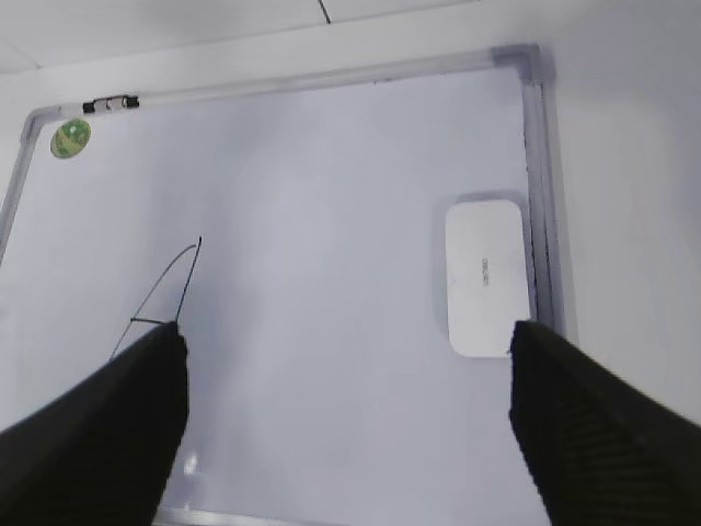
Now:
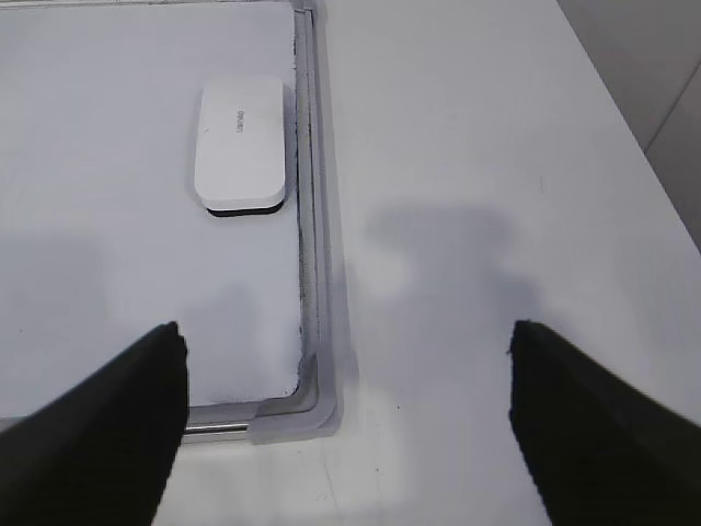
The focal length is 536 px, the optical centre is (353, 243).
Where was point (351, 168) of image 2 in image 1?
[589, 295]
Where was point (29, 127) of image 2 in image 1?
[300, 247]
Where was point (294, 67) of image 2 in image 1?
[526, 167]
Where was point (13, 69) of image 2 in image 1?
[275, 178]
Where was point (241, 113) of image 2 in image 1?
[485, 261]
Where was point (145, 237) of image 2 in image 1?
[408, 372]
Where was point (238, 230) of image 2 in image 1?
[486, 373]
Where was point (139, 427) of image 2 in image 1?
on the gripper
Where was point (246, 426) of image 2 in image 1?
out of view
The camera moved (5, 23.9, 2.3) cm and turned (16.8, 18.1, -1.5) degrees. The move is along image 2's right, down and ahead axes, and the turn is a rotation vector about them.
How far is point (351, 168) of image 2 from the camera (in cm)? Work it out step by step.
In image 1: (589, 295)
Lens distortion: small
Without the rotation = (589, 295) rotated by (-16.8, -18.1, 1.5) degrees = (411, 457)
Parallax in y = 457 - 168 = 289 px
Pixels from centre = 457 - 243 = 214 px
Depth = (focal length · move down - pixels from centre · move ahead) / parallax = (536 · 23.9 - 214 · 2.3) / 289 = (12810.4 - 492.2) / 289 = 12318.2 / 289 = 42.6 cm
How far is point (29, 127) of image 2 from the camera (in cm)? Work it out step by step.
In image 1: (300, 247)
Lens distortion: small
Without the rotation = (300, 247) rotated by (-16.8, -18.1, 1.5) degrees = (106, 414)
Parallax in y = 414 - 127 = 287 px
Pixels from centre = 414 - 243 = 171 px
Depth = (focal length · move down - pixels from centre · move ahead) / parallax = (536 · 23.9 - 171 · 2.3) / 287 = (12810.4 - 393.3) / 287 = 12417.1 / 287 = 43.3 cm
